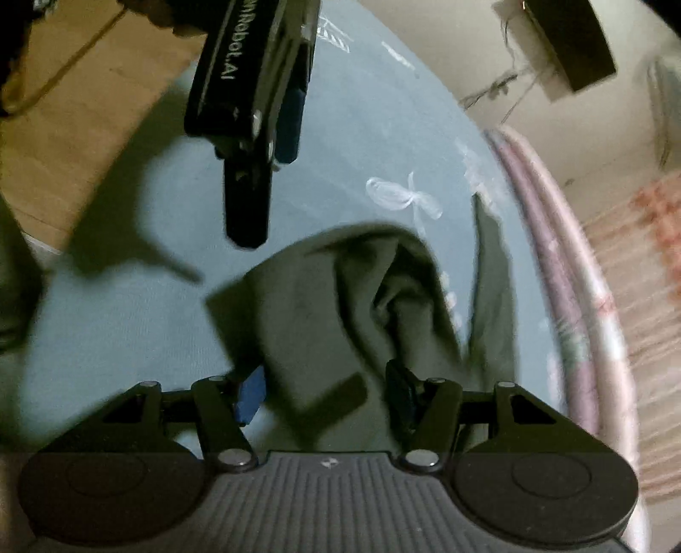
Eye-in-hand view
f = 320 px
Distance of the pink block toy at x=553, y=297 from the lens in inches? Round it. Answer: pink block toy not found
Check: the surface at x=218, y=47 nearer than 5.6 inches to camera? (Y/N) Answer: Y
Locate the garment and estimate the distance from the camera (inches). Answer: x=323, y=306, 6 inches
